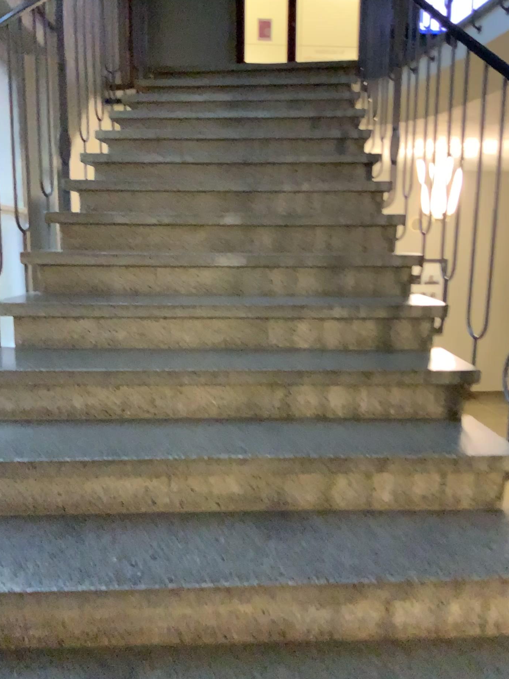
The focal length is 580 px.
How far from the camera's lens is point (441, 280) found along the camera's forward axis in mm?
2139

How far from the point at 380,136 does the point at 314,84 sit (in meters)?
1.46

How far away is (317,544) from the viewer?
1401mm

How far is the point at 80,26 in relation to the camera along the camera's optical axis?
3.09 m

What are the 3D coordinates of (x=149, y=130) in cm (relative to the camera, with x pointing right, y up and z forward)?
(-62, 124, 345)

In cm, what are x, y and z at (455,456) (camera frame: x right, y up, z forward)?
(54, -31, 157)

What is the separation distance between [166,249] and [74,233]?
454 mm

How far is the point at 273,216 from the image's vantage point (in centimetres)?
274

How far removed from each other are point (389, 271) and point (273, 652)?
155 centimetres

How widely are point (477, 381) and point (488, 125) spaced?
808mm

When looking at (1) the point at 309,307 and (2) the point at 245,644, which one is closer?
(2) the point at 245,644

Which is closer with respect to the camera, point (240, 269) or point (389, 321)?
point (389, 321)

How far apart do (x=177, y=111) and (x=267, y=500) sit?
2.94 m

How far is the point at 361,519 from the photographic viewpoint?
5.07 ft

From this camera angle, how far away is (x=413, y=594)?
130cm

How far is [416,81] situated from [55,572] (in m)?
2.32

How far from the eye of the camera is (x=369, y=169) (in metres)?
3.02

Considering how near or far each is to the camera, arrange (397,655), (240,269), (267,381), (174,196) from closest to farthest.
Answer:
(397,655), (267,381), (240,269), (174,196)

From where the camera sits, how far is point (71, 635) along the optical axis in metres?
1.29

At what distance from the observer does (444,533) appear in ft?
4.84

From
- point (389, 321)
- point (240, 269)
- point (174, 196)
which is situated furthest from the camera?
point (174, 196)

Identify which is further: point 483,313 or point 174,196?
point 174,196

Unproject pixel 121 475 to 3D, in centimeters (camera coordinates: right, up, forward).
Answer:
(-35, -36, 153)
